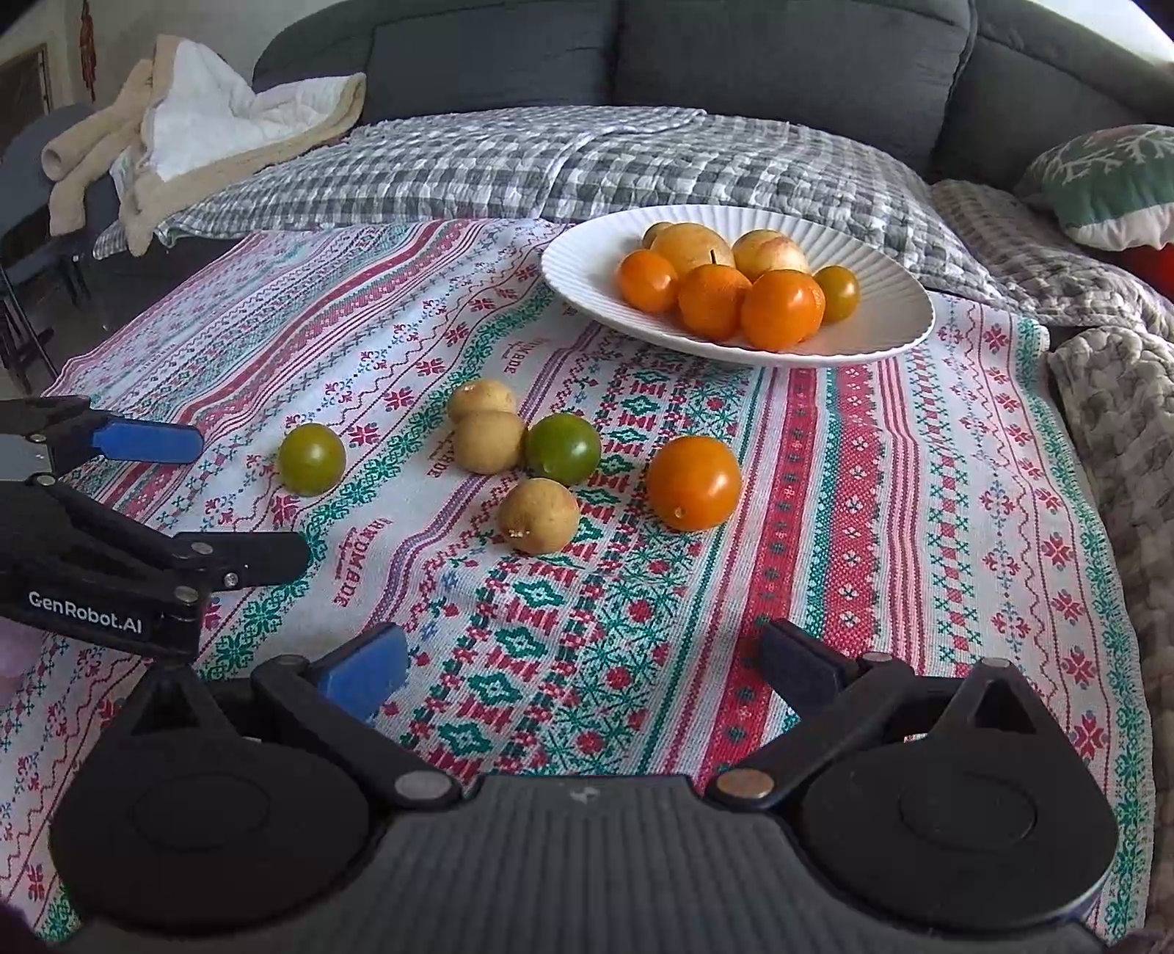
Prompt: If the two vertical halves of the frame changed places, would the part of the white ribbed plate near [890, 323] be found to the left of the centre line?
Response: yes

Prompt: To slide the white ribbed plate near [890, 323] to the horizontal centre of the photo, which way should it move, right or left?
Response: left

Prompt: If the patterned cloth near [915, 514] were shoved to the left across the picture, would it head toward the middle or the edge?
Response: the middle

